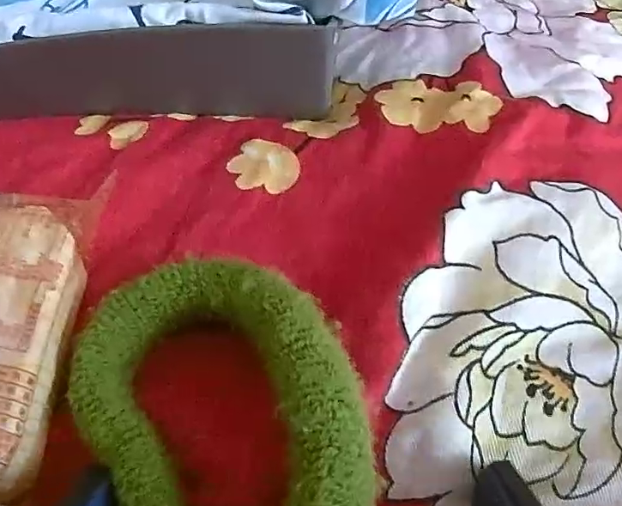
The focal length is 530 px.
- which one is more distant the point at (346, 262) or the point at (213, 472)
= point at (346, 262)
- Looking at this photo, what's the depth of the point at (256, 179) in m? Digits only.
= 0.157
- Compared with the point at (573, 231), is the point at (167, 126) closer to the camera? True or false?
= false
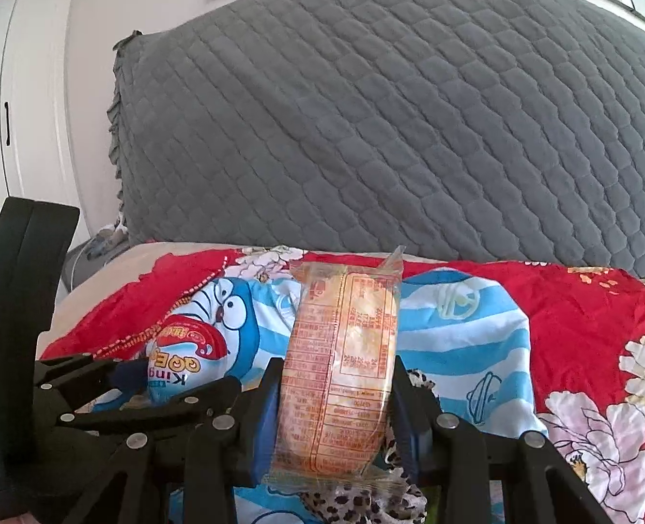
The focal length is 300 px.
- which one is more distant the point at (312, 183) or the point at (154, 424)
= point at (312, 183)
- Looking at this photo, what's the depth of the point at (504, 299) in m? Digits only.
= 0.194
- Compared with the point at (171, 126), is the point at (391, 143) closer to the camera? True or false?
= true
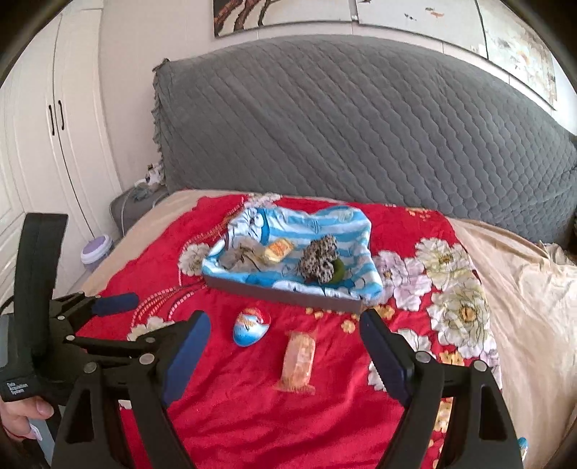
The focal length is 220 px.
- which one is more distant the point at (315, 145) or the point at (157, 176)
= point at (157, 176)
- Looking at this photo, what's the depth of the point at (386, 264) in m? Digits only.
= 0.421
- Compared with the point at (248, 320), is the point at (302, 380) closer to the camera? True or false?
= true
